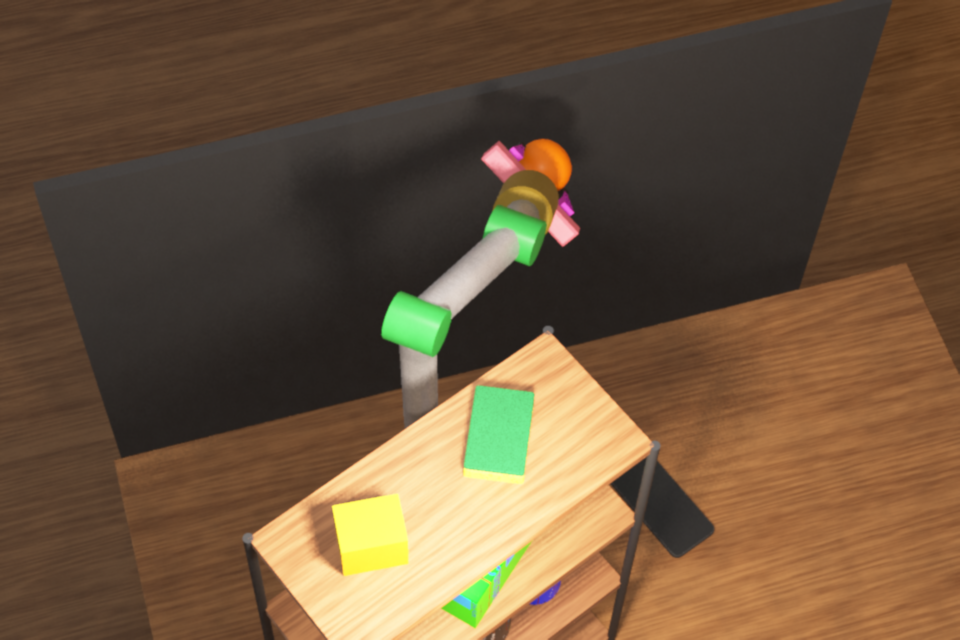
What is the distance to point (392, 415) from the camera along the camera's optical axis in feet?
8.811

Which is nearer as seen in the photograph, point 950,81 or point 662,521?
point 662,521

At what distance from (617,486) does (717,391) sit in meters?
0.215

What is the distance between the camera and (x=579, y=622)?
252.3 centimetres

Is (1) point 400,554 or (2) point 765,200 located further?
(2) point 765,200

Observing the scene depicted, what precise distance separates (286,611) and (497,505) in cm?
30.1

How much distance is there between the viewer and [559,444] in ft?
6.635

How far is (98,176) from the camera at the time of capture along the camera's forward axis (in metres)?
2.507

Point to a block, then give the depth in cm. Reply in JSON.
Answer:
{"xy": [371, 534], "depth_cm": 190.1}

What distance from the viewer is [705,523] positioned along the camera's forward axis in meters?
2.604

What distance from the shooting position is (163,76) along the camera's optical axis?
12.824ft

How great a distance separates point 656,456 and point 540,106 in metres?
0.768

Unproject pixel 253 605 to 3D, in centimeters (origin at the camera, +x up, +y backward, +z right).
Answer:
(-38.1, -253.9, -30.2)

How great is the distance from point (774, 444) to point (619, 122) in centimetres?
51.2

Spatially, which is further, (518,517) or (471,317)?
(471,317)

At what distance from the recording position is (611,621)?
2.463m

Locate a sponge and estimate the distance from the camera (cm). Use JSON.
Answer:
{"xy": [499, 434], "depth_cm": 199.8}

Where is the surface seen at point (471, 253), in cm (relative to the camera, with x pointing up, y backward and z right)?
(7.6, -217.4, -1.0)

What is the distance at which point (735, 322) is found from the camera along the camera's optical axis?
2773 millimetres
